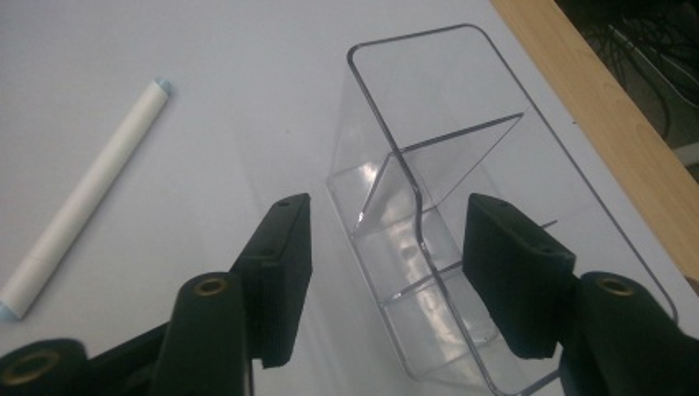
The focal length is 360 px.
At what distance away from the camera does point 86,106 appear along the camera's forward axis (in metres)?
0.209

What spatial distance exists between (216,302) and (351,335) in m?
0.136

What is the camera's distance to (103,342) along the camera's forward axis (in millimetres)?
164

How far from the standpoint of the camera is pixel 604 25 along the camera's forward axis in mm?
1472

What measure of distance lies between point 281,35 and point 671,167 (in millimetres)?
335

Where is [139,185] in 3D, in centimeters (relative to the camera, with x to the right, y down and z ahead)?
(-11.5, -0.7, 19.6)

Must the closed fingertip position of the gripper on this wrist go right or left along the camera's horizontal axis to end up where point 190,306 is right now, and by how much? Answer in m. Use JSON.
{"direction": "left", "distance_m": 0.036}

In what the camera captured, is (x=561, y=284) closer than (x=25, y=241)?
Yes

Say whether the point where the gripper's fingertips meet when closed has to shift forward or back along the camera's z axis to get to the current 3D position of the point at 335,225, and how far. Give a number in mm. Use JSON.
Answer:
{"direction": "forward", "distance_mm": 95}

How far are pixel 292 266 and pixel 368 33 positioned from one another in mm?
241

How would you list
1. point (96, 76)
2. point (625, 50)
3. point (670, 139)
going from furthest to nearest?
point (625, 50)
point (670, 139)
point (96, 76)

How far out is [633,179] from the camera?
0.934 ft

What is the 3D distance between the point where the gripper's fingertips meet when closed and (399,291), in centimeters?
9.9

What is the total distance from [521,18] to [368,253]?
0.290 m

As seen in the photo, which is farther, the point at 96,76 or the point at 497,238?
the point at 96,76

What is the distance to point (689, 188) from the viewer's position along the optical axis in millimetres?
292

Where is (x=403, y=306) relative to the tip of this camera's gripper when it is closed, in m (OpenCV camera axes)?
(0.021, 0.050, 0.084)

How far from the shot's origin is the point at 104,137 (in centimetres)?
20.4

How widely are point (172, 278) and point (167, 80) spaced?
0.412 ft

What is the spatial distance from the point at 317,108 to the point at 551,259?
0.192 meters

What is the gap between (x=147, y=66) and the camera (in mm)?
227

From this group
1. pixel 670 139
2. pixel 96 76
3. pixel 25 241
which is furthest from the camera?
pixel 670 139

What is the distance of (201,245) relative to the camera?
0.623 feet

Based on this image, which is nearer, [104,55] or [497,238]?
[497,238]

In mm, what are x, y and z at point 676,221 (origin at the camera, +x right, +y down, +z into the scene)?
(254, 18, 274)

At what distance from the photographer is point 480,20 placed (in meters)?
0.300

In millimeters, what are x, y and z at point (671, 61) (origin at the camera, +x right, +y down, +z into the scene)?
(1345, -571, 1481)
